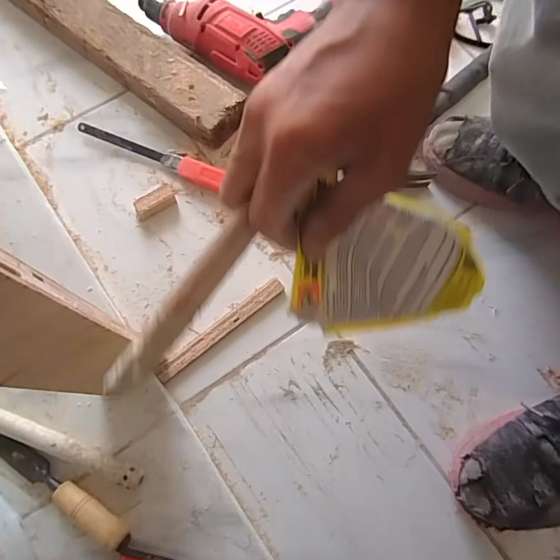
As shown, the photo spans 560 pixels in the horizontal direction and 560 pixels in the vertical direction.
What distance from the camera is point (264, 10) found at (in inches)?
24.35

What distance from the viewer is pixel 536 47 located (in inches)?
12.89

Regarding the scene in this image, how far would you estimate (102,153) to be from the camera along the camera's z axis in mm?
516

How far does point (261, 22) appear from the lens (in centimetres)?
52.5

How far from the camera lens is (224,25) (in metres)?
0.52

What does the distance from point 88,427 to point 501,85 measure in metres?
0.54

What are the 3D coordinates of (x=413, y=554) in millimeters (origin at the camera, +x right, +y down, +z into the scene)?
(138, 289, 390)

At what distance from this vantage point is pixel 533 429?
0.39 meters

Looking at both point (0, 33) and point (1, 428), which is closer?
point (1, 428)

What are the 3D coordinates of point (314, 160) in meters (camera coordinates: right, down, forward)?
(0.015, -0.052, 0.179)

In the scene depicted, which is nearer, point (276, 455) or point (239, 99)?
point (276, 455)

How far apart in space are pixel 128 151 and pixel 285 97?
0.40 meters

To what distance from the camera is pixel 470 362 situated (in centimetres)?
45.9

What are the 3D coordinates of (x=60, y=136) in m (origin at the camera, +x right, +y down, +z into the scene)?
(-0.296, -0.189, 0.519)

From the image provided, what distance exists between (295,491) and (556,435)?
262mm

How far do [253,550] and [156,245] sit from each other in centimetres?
35.7

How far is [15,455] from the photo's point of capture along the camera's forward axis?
0.37 m

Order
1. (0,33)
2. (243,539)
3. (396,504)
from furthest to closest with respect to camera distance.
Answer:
(0,33), (396,504), (243,539)

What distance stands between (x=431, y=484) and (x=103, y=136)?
58.2cm

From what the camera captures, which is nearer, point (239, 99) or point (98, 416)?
point (98, 416)

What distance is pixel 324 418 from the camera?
0.43 meters

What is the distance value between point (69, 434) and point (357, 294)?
33.4 cm

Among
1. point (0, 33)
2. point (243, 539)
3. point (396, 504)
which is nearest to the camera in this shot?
point (243, 539)
